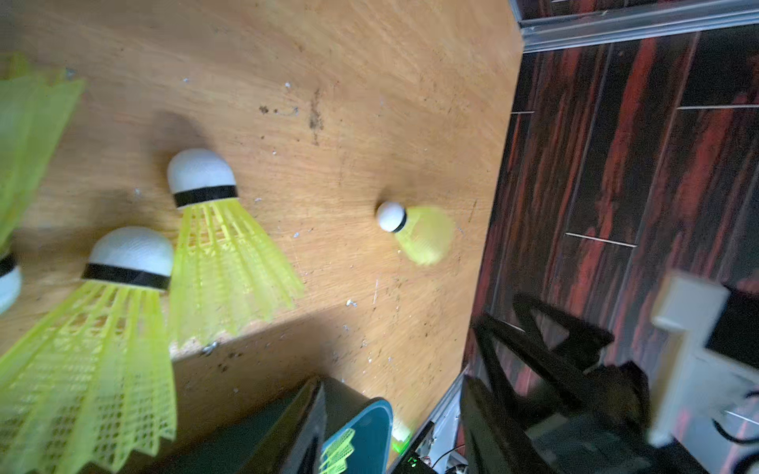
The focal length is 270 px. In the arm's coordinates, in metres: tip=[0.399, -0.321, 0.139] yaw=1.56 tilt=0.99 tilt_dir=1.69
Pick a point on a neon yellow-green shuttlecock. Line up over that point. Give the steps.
Neon yellow-green shuttlecock: at (417, 221)
Going straight down, the gripper lands at: (216, 286)
Offset right in the image ≈ 0.223 m
Offset up in the image ≈ -0.016 m (measured parallel to the ground, though from here the point appears above the landing spot)
Image right, in the arm's axes = (cos(yaw), sin(yaw)) = (cos(1.56), sin(1.56)) = (0.011, 1.000)
Image up, in the arm's axes = (-sin(yaw), cos(yaw)) = (-1.000, 0.011)
Move = offset right × image right + offset up × image up = 0.223 × (0.011, 1.000) + (-0.016) × (-1.000, 0.011) = (0.018, 0.223) m
Goal = tip + move = (0.399, -0.321) + (0.018, 0.223) = (0.417, -0.098) m
Length of the move = √(0.018² + 0.223²) = 0.224 m
Lined up to begin with (within 0.02 m)? 0.224 ≥ 0.02, so no
